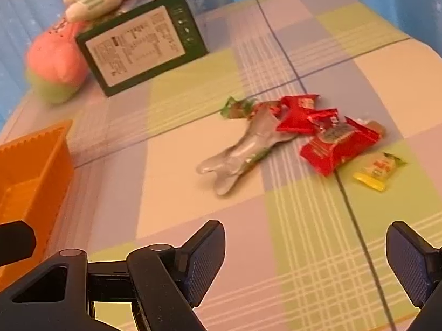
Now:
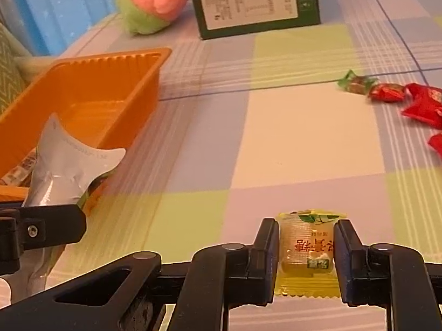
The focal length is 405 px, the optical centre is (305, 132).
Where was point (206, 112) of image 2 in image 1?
[113, 170]
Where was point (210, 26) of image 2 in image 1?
[110, 83]
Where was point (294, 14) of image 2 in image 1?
[181, 51]
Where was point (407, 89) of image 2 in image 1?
[282, 103]
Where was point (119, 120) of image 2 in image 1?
[35, 198]
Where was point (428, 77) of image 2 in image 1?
[305, 84]
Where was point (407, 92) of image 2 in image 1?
[283, 106]
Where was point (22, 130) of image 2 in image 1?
out of view
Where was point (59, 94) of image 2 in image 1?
out of view
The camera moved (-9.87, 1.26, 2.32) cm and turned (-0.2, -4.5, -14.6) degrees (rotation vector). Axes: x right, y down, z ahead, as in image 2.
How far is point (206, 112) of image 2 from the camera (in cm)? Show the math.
Same point in image 1: (113, 170)
Lens distortion: too large to triangulate
Depth ≈ 49.1 cm
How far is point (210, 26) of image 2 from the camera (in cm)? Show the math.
Same point in image 1: (110, 83)
Lens distortion: too large to triangulate
Depth ≈ 65.3 cm
